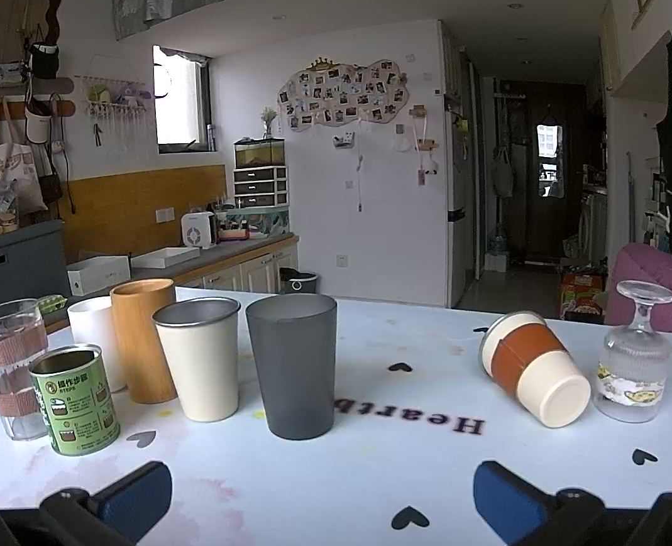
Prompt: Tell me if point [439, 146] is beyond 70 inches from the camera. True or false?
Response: true

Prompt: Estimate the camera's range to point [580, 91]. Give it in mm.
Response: It's 3816 millimetres away.

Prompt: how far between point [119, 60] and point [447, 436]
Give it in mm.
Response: My estimate is 2879 millimetres.

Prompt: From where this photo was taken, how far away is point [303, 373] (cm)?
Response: The depth is 35.5 centimetres.

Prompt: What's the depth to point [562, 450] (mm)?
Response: That's 327 millimetres.

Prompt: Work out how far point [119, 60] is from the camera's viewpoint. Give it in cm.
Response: Depth: 242.0 centimetres.

